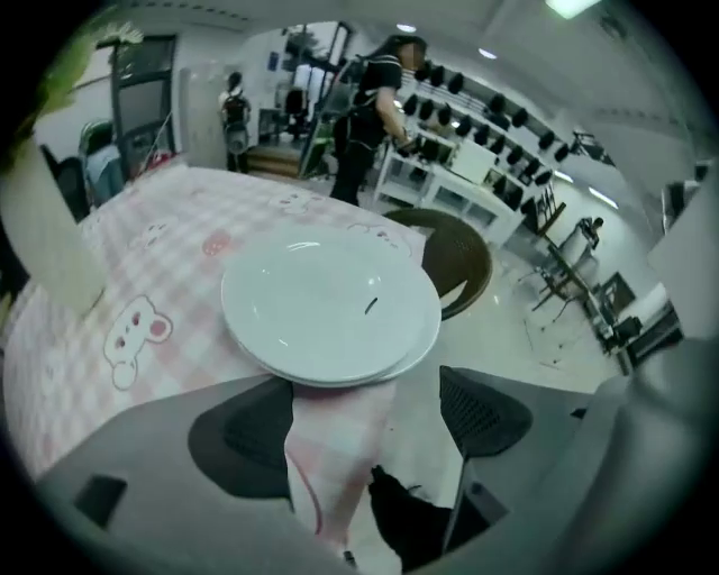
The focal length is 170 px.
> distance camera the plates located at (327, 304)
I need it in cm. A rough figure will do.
15 cm.
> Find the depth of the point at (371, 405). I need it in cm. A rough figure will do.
11 cm.
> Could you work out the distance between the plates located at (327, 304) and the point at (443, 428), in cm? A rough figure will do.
101 cm.
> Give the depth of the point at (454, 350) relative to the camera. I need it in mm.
1012 mm.
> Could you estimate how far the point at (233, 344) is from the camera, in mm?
112 mm.
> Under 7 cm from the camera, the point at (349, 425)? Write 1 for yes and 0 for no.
0
